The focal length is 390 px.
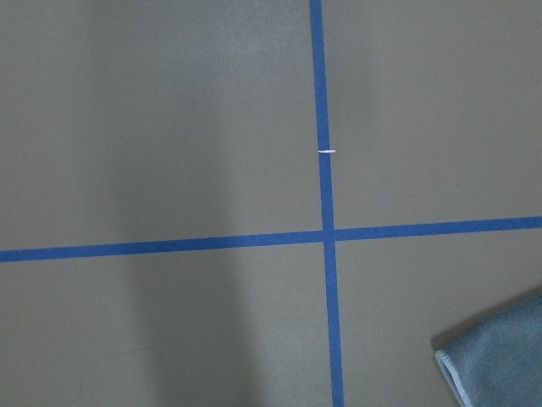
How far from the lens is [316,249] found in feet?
1.113

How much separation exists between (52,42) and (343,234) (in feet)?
0.986

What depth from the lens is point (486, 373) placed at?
0.338 metres

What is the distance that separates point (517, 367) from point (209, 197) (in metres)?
0.306

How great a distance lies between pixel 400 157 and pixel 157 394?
29.9cm

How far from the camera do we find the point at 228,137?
13.27 inches

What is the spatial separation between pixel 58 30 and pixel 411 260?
363 millimetres

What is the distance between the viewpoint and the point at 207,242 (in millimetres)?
341

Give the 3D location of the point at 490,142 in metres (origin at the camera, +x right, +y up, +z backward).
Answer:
(0.186, 0.051, -0.332)

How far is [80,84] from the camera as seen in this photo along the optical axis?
0.338 meters

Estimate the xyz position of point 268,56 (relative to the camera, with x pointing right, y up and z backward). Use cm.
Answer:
(-0.3, 12.4, -33.3)

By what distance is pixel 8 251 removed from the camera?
1.132 ft

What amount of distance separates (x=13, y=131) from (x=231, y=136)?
191 millimetres

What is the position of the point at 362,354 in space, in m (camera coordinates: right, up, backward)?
(0.080, -0.133, -0.343)

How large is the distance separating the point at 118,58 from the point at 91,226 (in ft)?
0.483

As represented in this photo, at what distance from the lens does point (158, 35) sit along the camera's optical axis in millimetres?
335

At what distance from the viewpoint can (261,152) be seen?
1.105 ft

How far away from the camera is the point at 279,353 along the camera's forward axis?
13.54 inches
